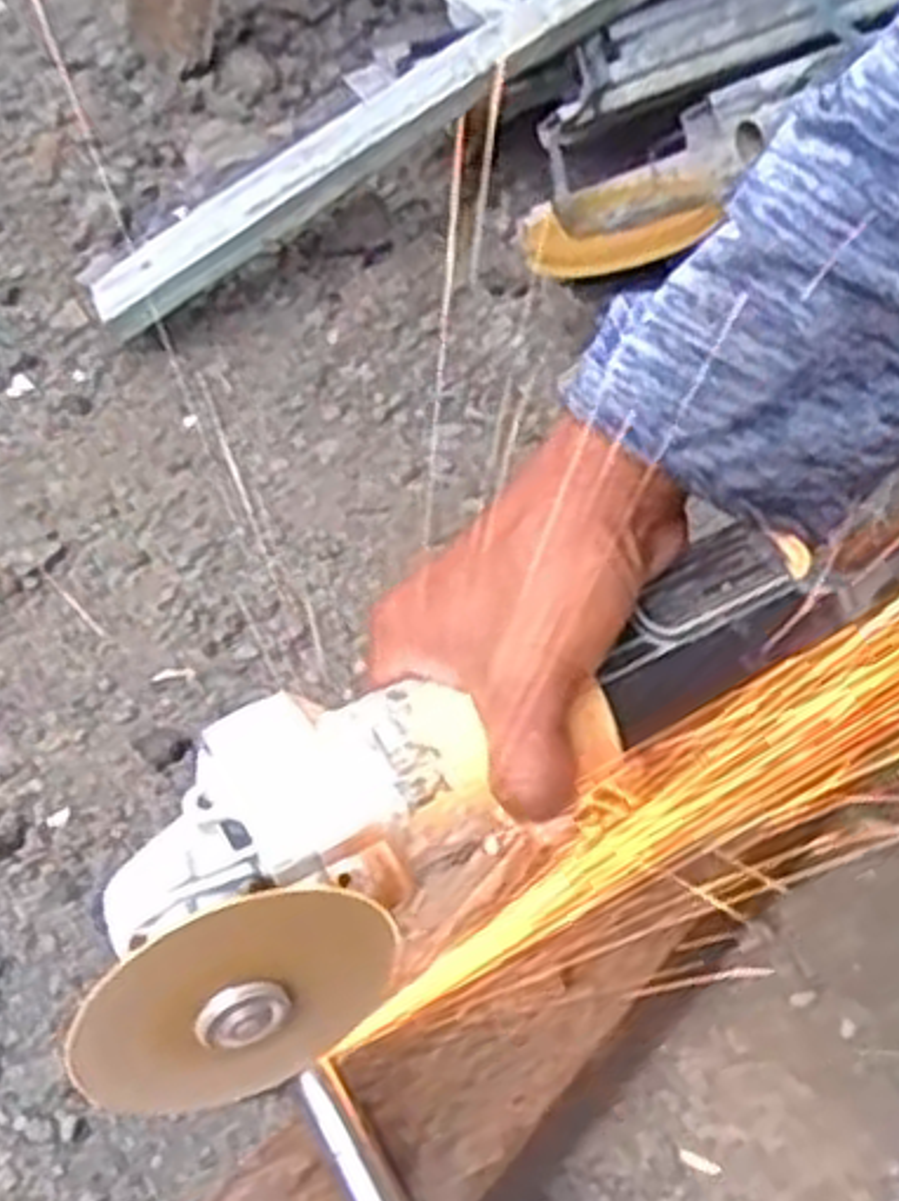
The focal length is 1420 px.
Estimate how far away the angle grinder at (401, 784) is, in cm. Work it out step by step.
Opposite edges: (90, 1104), (736, 526)
True span ≈ 28.3 cm
Apparent span = √((736 - 90)² + (1104 - 526)²) = 867 px
Depth = focal length × true span / apparent span = 1420 × 28.3 / 867 = 46.4 cm
